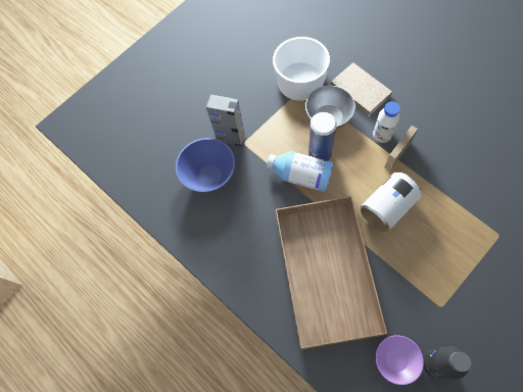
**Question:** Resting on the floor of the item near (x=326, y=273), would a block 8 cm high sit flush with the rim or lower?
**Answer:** no

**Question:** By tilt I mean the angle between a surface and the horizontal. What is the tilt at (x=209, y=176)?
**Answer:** 0°

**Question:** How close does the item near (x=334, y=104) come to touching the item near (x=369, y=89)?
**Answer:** 2 cm

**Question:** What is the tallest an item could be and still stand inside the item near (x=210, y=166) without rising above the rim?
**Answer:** 6 cm

